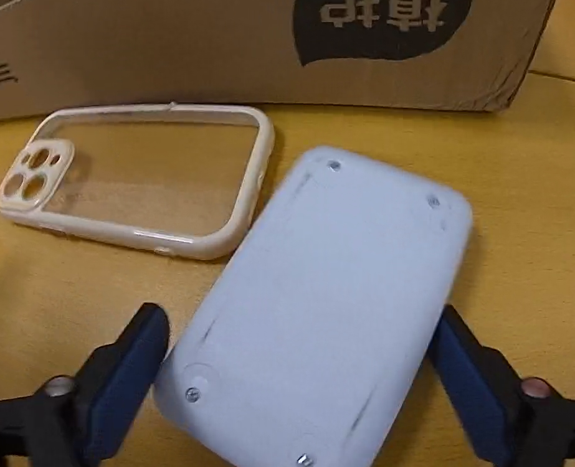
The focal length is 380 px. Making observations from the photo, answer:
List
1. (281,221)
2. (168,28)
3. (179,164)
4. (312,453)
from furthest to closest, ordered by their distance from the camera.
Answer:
1. (179,164)
2. (168,28)
3. (281,221)
4. (312,453)

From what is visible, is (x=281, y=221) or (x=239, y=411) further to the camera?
(x=281, y=221)

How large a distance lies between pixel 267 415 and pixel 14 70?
0.218 meters

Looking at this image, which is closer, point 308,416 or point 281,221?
point 308,416

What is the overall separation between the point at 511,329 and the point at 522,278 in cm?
2.1

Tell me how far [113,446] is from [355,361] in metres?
0.062

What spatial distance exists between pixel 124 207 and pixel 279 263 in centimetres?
8.8

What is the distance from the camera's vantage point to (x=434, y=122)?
0.526 feet

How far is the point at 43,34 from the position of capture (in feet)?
0.466

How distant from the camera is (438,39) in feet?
0.411

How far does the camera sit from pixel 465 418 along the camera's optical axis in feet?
0.261

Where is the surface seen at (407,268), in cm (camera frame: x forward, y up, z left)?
(10.2, -1.0, -3.3)

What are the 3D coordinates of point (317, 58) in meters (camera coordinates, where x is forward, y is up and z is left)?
(0.145, 0.071, -0.012)

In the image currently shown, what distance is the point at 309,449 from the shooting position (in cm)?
8.3

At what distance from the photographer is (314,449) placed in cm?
8.2

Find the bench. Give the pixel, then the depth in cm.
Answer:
(574,243), 12.2 cm

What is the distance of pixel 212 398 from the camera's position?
9.1 centimetres

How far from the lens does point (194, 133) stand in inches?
6.86
